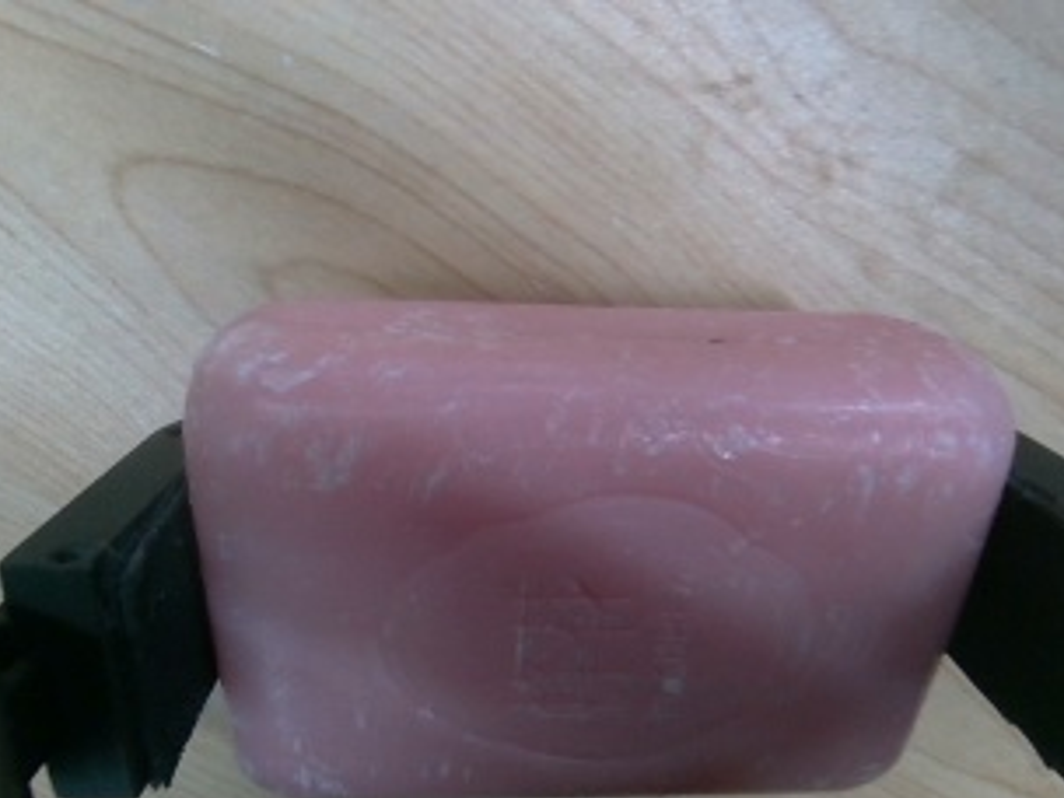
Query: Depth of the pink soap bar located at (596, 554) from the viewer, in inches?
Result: ~2.6 inches
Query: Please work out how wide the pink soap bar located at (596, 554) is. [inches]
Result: ~1.9 inches
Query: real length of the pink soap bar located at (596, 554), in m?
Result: ~0.071 meters
